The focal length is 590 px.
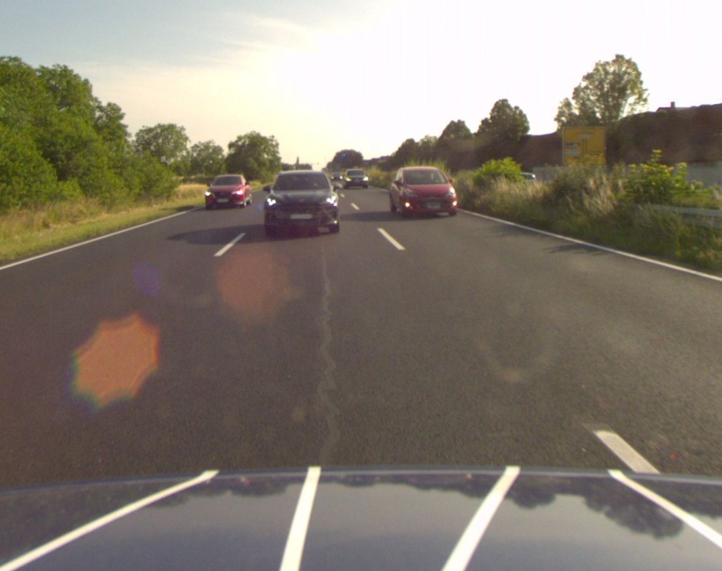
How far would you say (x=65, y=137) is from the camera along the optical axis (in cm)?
2975

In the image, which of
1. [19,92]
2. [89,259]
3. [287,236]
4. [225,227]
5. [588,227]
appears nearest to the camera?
[89,259]

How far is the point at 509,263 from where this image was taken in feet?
33.4

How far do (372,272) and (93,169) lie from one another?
85.2 ft

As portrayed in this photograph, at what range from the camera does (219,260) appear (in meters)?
11.3

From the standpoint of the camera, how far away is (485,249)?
1178cm

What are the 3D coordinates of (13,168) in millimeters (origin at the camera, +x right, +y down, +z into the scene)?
(-14443, -4769, 22698)

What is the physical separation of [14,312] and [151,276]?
257 centimetres

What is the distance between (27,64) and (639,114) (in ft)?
167

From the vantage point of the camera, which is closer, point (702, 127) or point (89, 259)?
point (89, 259)

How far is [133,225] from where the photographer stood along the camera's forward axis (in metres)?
18.6

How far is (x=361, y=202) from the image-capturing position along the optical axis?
28263mm

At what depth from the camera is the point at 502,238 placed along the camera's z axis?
13.7 metres

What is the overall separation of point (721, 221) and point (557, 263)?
607 centimetres

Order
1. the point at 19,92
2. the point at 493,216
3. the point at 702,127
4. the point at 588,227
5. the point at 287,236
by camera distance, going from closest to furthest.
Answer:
1. the point at 588,227
2. the point at 287,236
3. the point at 493,216
4. the point at 19,92
5. the point at 702,127

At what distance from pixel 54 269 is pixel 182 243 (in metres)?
3.72

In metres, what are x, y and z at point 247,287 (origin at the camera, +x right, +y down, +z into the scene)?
(-1.70, -0.01, 8.63)

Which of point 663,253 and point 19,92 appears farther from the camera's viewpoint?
point 19,92

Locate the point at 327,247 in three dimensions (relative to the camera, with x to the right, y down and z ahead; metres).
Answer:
(-0.77, -0.86, 12.64)

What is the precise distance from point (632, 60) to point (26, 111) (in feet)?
157

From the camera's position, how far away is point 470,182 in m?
23.9

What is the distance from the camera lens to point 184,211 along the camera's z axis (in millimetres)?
25432
